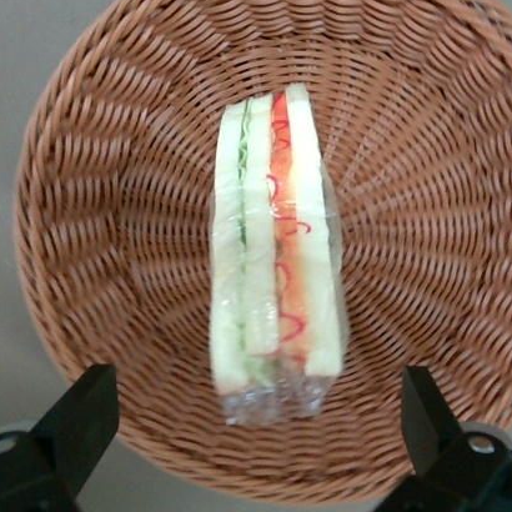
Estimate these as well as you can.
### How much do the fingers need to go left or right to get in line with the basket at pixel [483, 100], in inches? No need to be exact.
Right 4 inches

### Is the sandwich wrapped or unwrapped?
It is wrapped in clear plastic.

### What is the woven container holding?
A sandwich is lying inside the woven container.

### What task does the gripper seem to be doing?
It seems to be picking up or placing a packaged food item at a basket.

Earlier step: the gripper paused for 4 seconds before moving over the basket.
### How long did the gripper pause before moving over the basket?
4 seconds

